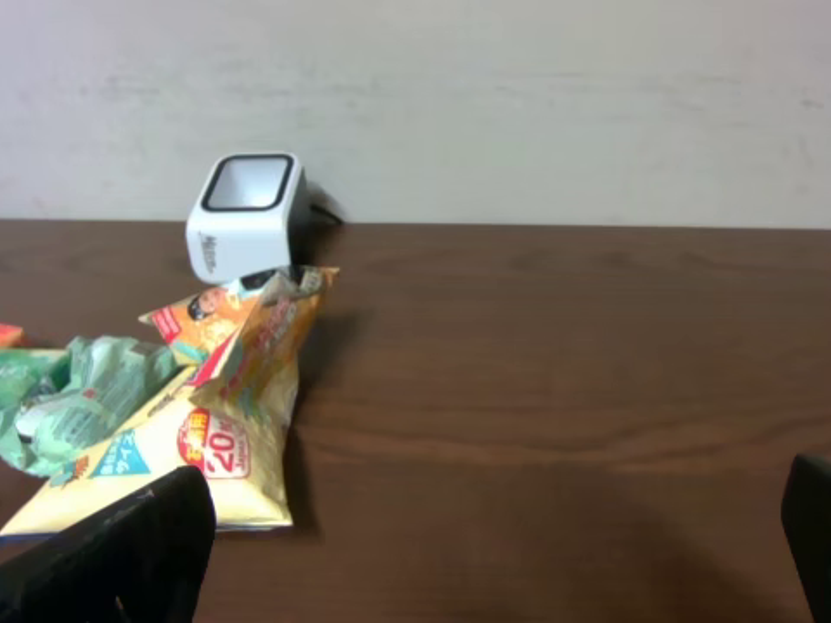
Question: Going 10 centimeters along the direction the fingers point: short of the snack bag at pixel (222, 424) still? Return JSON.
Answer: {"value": true}

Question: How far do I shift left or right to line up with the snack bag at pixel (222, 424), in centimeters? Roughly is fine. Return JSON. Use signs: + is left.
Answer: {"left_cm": 13}

